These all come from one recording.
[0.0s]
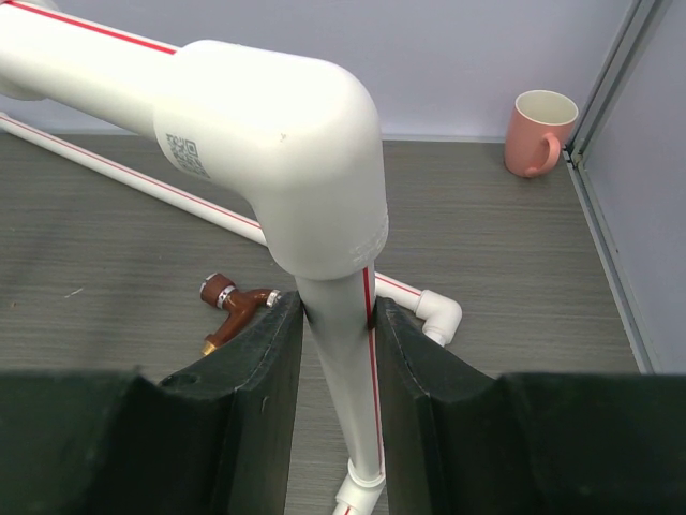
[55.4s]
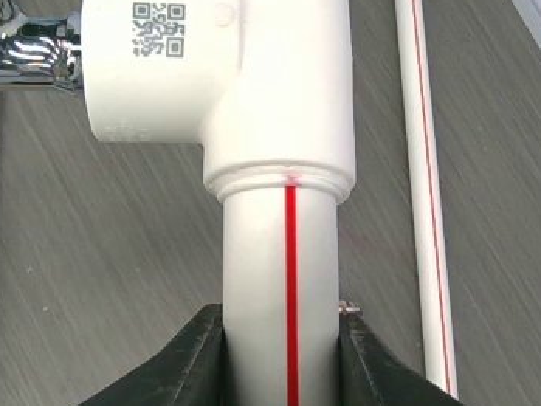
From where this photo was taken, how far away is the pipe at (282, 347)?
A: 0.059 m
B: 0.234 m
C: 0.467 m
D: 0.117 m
D
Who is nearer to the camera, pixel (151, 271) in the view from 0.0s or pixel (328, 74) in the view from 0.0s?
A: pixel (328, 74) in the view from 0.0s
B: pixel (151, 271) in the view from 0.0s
A
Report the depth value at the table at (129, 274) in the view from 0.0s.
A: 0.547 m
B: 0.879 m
A
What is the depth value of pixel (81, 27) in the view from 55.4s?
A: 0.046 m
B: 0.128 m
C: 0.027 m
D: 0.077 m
B
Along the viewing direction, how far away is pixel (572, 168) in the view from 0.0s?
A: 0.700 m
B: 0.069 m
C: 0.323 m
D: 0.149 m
A
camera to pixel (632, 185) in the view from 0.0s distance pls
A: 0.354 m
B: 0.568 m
B
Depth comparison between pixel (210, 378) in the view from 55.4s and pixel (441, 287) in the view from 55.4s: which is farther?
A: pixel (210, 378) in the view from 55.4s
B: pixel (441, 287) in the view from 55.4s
B
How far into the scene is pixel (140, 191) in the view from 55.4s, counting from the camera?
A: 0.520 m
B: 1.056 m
A
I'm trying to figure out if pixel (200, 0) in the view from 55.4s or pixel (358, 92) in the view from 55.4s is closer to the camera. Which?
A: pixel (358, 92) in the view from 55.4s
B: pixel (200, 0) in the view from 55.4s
B
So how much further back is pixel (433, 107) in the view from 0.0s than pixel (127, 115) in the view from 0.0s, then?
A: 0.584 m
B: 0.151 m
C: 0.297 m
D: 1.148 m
A
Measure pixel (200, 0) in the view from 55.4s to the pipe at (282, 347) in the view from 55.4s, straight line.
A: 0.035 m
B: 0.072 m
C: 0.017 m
B
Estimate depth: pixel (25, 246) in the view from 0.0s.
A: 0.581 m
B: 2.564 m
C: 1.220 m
A
